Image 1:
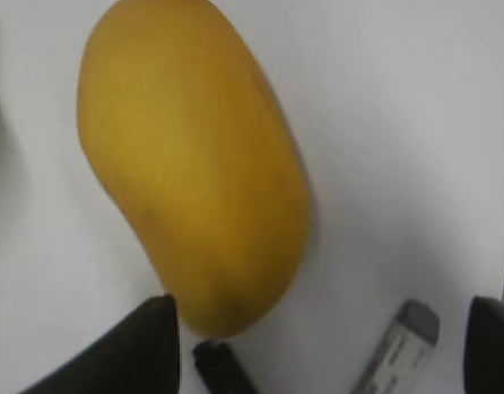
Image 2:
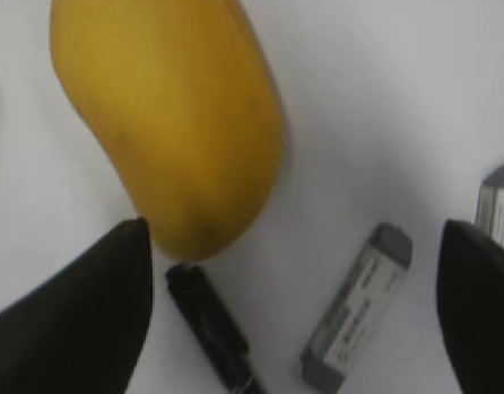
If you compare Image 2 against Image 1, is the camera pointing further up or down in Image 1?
up
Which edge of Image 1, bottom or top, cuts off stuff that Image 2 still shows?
bottom
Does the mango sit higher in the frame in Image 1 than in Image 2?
no
